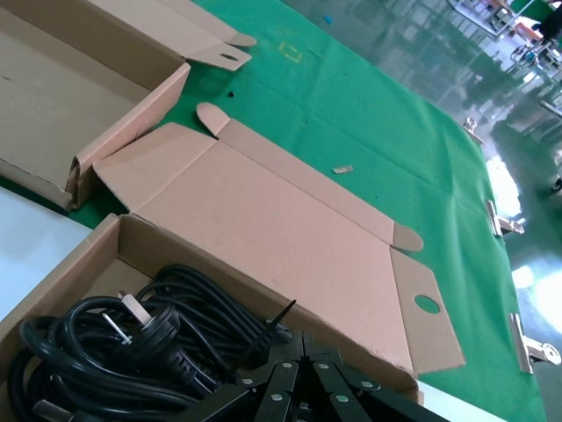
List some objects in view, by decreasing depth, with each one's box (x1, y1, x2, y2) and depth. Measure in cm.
metal clamp: [486, 200, 524, 236], 56.8 cm
green tablecloth: [165, 0, 545, 422], 52.1 cm
metal clamp: [509, 313, 562, 374], 42.5 cm
open cardboard box: [0, 0, 255, 209], 33.8 cm
open cardboard box: [0, 104, 465, 391], 29.6 cm
black power cable: [8, 265, 294, 422], 17.4 cm

